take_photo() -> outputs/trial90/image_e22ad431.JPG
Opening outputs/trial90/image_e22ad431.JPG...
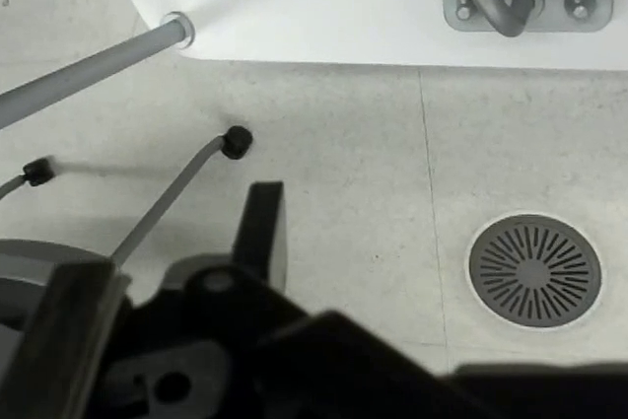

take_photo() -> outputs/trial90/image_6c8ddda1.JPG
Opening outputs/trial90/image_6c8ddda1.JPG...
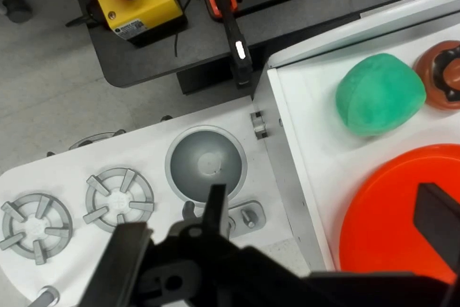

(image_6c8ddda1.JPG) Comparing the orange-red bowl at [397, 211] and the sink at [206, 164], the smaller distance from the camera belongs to the orange-red bowl.
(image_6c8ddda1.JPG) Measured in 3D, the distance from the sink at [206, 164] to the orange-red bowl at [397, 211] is 0.48 metres.
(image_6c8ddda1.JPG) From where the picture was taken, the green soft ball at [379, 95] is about 0.26 metres away.
